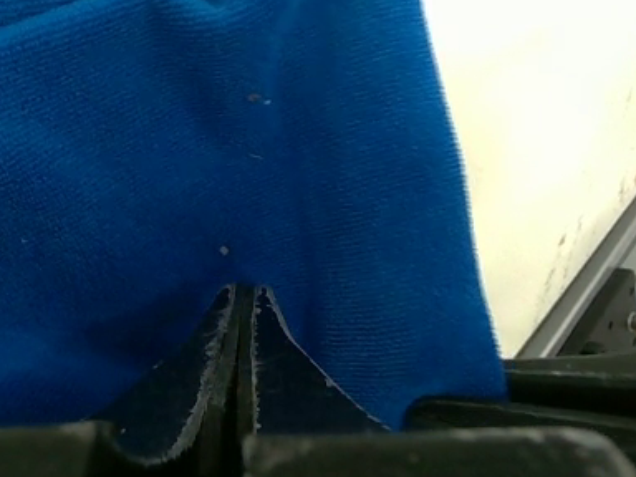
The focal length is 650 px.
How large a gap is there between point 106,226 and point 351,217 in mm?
54

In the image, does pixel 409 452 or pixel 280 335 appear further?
pixel 280 335

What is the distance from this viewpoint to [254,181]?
0.490ft

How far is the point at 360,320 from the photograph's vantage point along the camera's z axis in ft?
0.500

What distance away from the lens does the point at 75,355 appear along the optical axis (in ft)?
0.421

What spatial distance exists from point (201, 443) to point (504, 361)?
0.333 feet

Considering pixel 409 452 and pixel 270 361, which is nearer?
pixel 409 452

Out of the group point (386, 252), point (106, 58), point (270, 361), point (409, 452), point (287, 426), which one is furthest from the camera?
point (386, 252)

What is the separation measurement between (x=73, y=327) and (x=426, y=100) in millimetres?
88

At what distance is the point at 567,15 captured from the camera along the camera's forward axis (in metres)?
0.342

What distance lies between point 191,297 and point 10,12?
0.230 ft

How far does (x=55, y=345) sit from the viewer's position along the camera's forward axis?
0.410 ft

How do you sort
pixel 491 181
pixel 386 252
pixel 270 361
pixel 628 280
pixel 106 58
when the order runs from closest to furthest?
pixel 270 361
pixel 106 58
pixel 386 252
pixel 491 181
pixel 628 280

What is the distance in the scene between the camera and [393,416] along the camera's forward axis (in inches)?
6.08

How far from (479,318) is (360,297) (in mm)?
27

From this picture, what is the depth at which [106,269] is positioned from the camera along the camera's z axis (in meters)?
0.130

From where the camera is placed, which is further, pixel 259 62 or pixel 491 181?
pixel 491 181

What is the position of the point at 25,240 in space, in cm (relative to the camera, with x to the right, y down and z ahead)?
(-5.4, 0.0, 11.7)

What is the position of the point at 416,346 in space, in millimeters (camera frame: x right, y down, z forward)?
(22, 24, 149)

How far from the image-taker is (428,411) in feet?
0.490

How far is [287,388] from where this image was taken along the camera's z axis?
3.51 inches

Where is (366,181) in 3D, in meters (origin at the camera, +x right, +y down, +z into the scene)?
(0.011, -0.013, 0.145)

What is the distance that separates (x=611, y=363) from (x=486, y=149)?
0.164m
